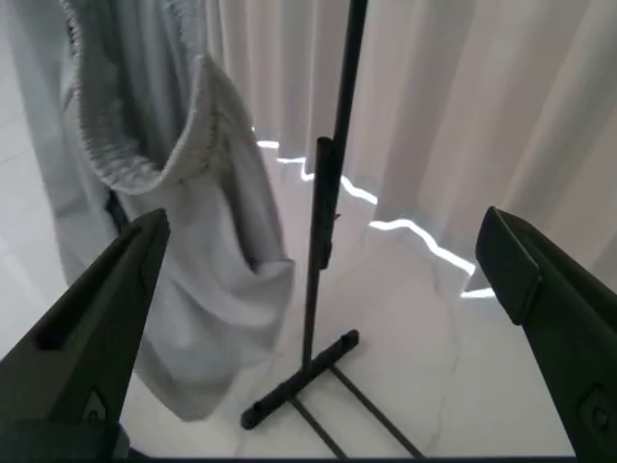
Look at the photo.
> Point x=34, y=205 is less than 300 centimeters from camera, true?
yes
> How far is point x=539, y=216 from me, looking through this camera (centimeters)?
Around 107.7 centimeters.
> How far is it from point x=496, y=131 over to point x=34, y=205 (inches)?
59.8 inches
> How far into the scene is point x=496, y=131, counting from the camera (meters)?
Approximately 1.064 meters.
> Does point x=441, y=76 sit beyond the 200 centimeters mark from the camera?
no
